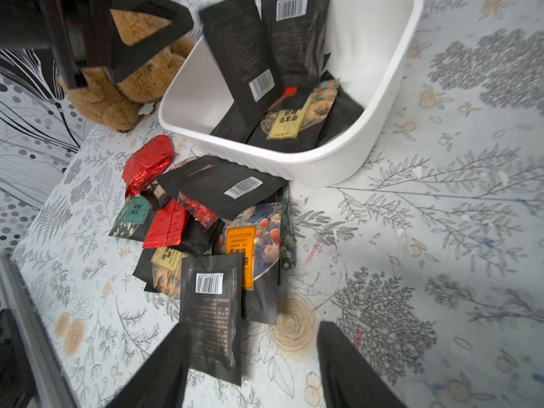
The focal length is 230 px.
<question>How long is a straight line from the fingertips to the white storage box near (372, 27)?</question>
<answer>0.248 m, roughly.</answer>
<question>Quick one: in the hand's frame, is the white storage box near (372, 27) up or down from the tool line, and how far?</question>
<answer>Move the gripper 0.128 m up.</answer>
